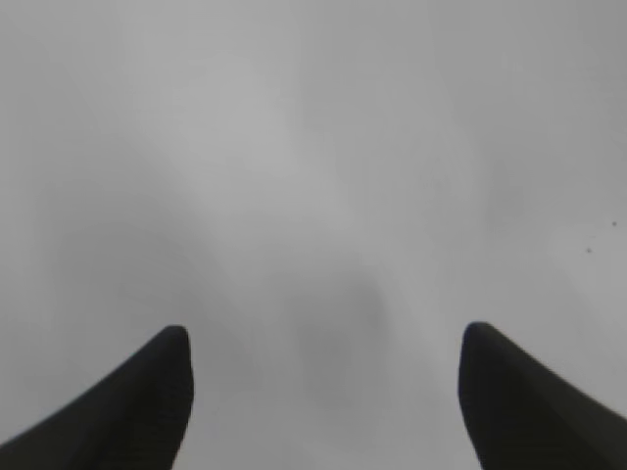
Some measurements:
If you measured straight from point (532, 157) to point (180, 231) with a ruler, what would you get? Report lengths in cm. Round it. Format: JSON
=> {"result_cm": 14}
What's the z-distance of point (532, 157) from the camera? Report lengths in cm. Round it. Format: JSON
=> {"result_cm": 16}
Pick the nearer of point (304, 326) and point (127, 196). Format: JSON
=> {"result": "point (304, 326)"}
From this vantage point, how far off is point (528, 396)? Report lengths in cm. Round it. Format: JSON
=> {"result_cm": 9}
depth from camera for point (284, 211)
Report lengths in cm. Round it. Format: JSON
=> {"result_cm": 19}
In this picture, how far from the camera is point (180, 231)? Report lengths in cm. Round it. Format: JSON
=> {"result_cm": 21}
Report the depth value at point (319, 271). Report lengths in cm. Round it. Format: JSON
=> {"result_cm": 19}
